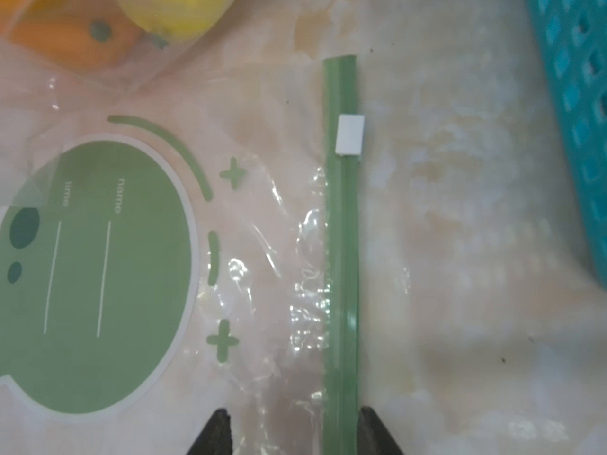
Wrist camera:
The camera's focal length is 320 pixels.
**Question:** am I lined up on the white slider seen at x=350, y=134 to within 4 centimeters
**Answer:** No.

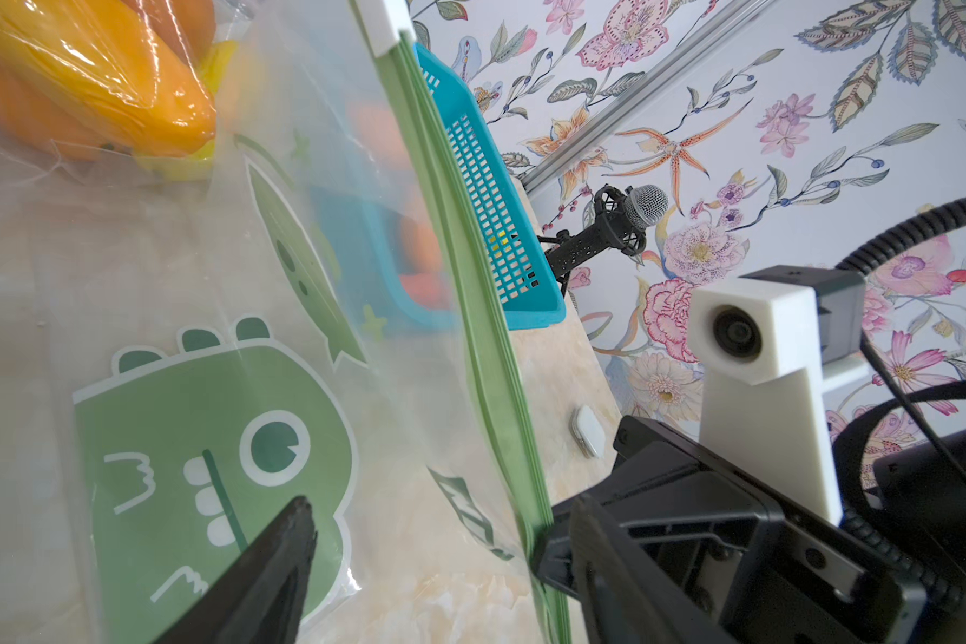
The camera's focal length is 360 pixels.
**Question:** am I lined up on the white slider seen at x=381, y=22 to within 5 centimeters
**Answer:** No.

